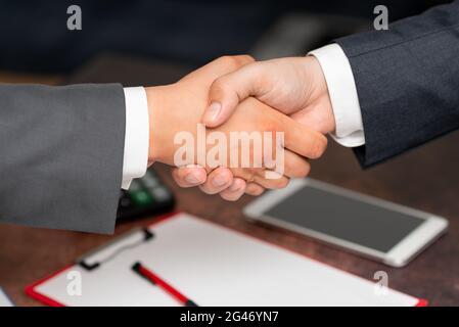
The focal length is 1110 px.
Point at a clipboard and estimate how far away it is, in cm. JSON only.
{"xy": [209, 274], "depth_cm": 82.0}
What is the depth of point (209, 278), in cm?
81.4
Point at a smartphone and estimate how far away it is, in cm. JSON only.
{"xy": [349, 220], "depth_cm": 88.5}
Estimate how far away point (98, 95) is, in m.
0.807
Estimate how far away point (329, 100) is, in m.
0.895
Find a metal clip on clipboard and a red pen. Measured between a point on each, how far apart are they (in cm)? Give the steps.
Metal clip on clipboard: pixel (115, 247), depth: about 85.0 cm
Red pen: pixel (162, 284), depth: about 80.1 cm
Offset across the image: about 4.5 cm
Depth offset = 85.0 - 80.1 = 4.9 cm
Straight-line distance = sqrt(offset across the image^2 + depth offset^2) = sqrt(4.5^2 + 4.9^2) = 6.7 cm
